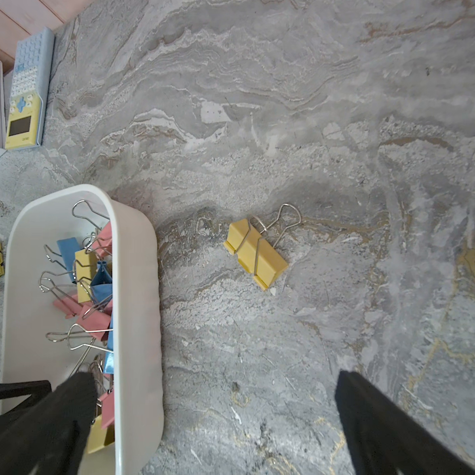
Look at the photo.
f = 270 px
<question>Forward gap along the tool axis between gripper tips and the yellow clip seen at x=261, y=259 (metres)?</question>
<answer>0.107 metres.</answer>
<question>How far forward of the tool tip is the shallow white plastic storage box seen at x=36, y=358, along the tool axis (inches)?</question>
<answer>5.3 inches.</answer>
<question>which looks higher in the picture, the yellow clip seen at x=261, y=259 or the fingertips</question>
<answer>The yellow clip seen at x=261, y=259.</answer>
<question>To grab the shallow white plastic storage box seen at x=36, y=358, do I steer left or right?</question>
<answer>Left.</answer>
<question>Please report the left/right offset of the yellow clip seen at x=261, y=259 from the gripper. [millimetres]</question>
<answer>Right by 31 millimetres.</answer>
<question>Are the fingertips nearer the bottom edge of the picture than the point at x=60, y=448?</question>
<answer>No.</answer>
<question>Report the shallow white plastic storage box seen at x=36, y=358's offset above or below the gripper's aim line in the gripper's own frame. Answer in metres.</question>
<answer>Down by 0.150 metres.</answer>
